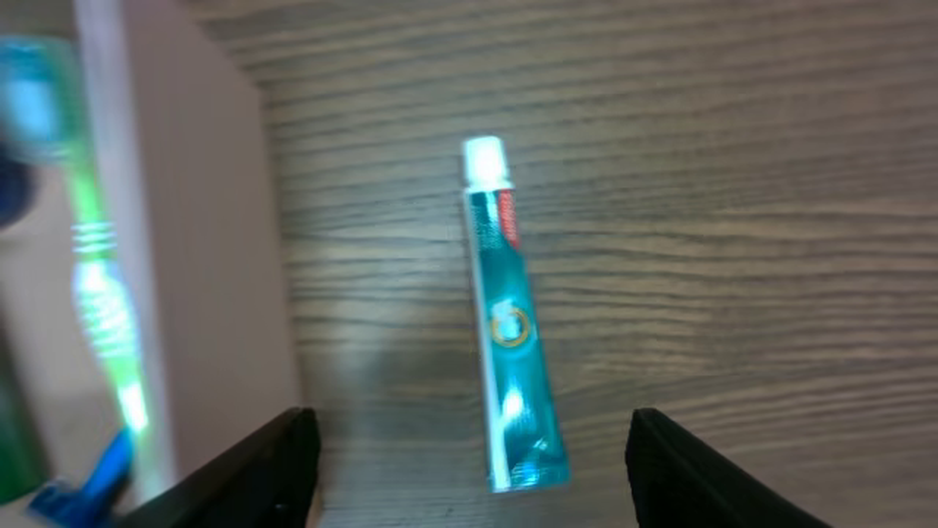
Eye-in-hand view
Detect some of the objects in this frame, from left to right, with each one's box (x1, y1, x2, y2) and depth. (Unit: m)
green toothbrush: [0, 37, 157, 487]; 0.135 m
blue plastic object: [28, 430, 133, 528]; 0.185 m
teal toothpaste tube: [465, 136, 570, 493]; 0.194 m

